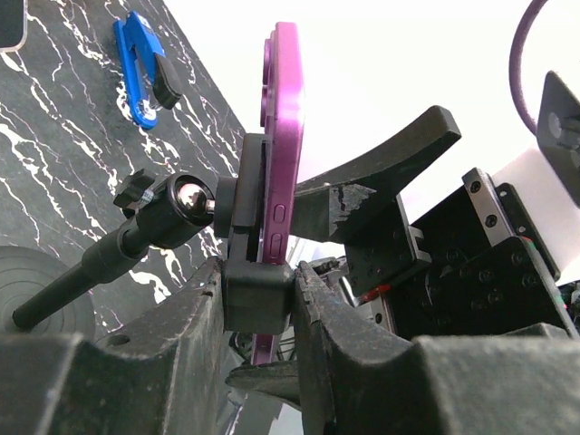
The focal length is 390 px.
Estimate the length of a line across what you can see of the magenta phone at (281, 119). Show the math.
Actual span ~ 7.8 cm
Edges: (278, 264), (284, 23)
Apparent span = sqrt((284 - 278)**2 + (264 - 23)**2) = 241 px
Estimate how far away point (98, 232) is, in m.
0.36
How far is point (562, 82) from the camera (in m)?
0.14
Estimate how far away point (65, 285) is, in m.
0.23
